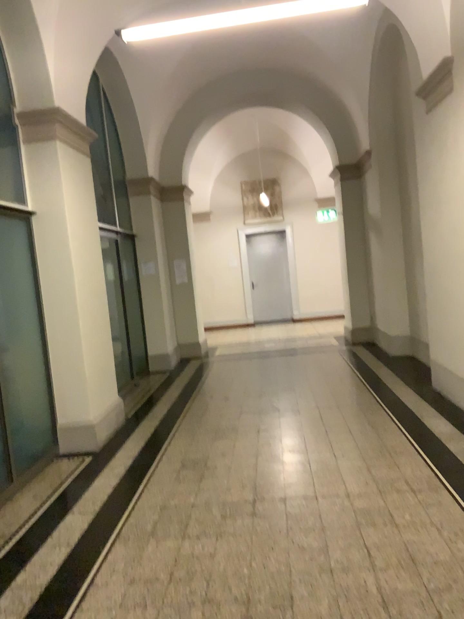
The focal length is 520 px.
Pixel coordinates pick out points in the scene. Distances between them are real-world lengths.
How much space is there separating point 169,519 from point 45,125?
337cm

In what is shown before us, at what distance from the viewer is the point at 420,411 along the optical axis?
445cm

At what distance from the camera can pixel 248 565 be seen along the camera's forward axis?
2.58m

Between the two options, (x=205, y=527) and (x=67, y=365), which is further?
(x=67, y=365)

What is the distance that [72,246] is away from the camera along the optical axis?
4.67m

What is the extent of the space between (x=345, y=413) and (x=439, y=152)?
2.51 metres

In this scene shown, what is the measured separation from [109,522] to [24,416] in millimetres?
1399

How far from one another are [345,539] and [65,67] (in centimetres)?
431

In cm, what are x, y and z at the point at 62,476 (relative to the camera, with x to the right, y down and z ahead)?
(-131, 136, 405)

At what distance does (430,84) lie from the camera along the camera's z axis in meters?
4.80

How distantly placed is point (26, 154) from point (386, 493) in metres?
3.89

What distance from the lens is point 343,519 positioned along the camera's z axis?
298 centimetres

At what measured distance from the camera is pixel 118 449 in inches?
180

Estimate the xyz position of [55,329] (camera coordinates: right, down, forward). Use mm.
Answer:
(-1561, 233, 4613)

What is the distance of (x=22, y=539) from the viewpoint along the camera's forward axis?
308cm

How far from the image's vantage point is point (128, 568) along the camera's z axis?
267cm

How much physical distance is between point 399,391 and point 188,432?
2043 mm

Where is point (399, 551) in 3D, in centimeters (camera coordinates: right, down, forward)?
(85, 126, 262)

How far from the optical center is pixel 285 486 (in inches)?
137
